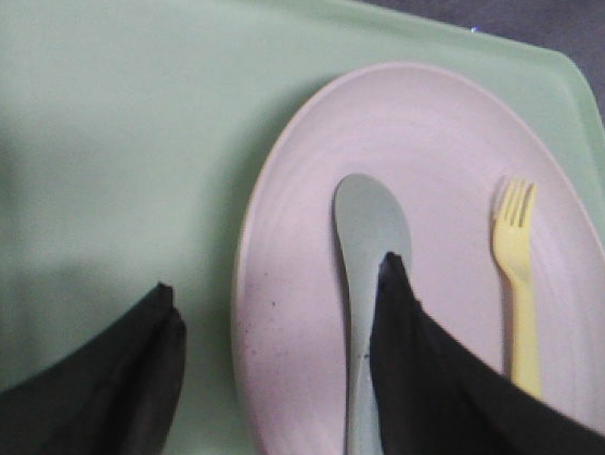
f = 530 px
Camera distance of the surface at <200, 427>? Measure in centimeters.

17.4 centimeters.

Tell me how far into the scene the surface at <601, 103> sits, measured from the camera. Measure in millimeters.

418 millimeters.

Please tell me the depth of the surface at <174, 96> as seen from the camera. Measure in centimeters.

19.3 centimeters.

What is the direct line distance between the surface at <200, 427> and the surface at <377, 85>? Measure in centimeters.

15.1 centimeters.

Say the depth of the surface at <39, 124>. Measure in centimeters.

16.4 centimeters.

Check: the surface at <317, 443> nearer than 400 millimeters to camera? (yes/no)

Yes.

